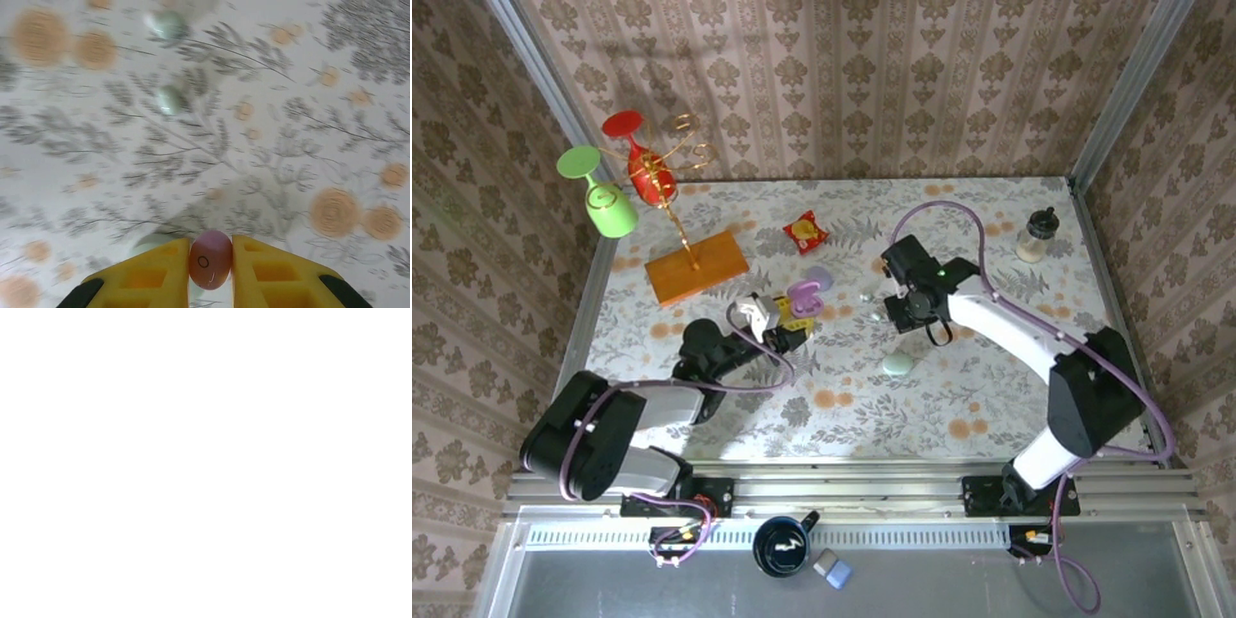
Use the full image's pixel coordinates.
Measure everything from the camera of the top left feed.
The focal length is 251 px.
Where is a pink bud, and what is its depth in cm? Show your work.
Position in the image: (211, 258)
Edge pixels: (211, 230), (211, 289)
Size in pixels = 289 - 230 = 59 px
True size ~ 1.9 cm
Distance from the camera = focal length * true size / size in pixels = 251 * 1.9 / 59 = 8.1 cm
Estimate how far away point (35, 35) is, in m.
0.18
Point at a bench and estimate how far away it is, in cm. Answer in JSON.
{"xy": [288, 128], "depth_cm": 19.1}
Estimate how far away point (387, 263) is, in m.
0.20
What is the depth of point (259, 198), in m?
0.20
